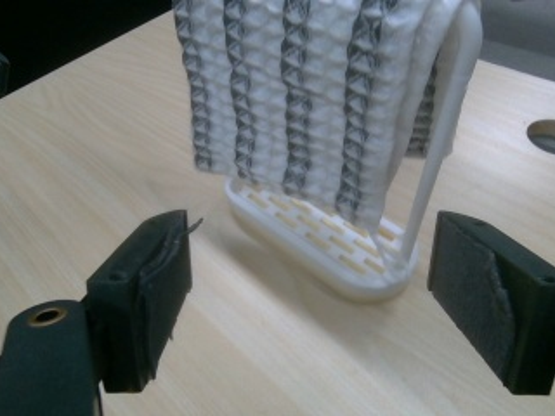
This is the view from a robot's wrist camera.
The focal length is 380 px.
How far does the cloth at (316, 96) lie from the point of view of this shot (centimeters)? That's 18 cm.
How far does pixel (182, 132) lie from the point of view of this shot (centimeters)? That's 40 cm.
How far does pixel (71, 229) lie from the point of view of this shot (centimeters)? That's 33 cm.
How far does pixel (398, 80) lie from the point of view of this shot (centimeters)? That's 15 cm.
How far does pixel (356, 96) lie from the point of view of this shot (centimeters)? That's 17 cm.
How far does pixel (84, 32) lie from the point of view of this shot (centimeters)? That's 101 cm.
